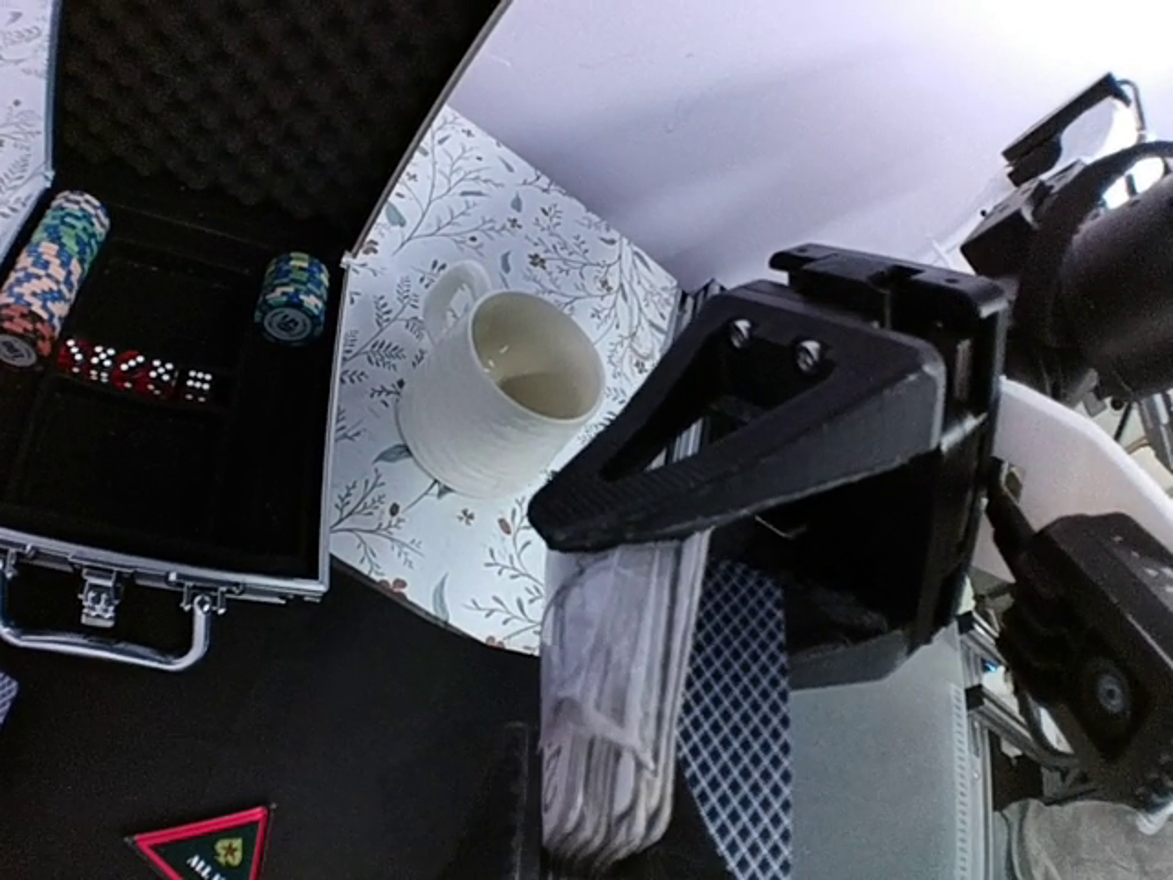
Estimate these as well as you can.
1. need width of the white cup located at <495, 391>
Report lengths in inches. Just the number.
3.7
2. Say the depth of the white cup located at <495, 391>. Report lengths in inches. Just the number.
11.9
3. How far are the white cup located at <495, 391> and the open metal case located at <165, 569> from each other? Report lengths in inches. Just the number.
6.8
